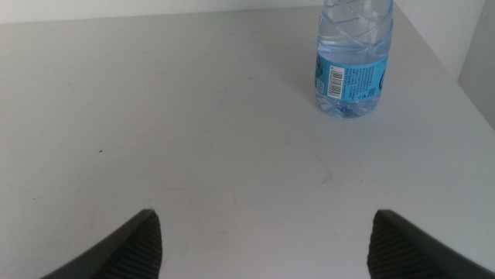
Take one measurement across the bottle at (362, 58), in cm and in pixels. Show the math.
Real size ≈ 6.0 cm
Opposite edges: (317, 55), (387, 60)
Apparent size = √((387 − 317)² + (60 − 55)²) = 70 px
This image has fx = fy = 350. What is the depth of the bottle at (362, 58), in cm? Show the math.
Depth = focal length × real size / apparent size = 350 × 6.0 / 70 = 30.0 cm
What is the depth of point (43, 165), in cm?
32.7
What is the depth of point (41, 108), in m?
0.40
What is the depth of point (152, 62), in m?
0.47
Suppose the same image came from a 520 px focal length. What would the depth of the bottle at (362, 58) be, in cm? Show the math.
Depth = focal length × real size / apparent size = 520 × 6.0 / 70 = 44.6 cm
